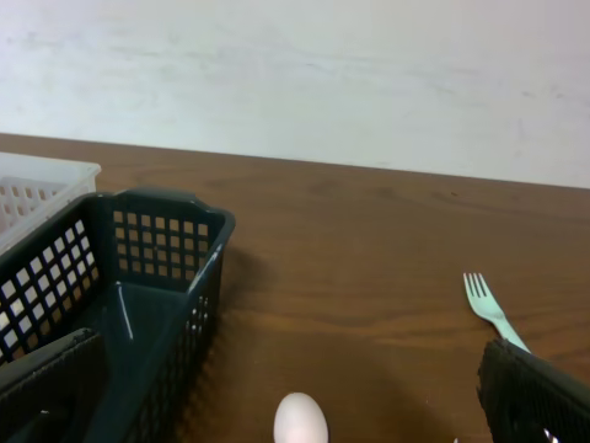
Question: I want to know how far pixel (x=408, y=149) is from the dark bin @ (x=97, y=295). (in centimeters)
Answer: About 45.3 cm apart.

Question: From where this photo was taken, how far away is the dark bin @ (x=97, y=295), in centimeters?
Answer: Looks like 33.6 cm.

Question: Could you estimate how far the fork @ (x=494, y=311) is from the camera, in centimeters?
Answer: Roughly 35.9 cm.

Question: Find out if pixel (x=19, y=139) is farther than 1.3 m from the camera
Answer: No.

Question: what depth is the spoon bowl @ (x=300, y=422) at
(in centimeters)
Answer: 25.3 cm, roughly.

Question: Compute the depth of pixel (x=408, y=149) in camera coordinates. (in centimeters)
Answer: Roughly 58.9 cm from the viewpoint.

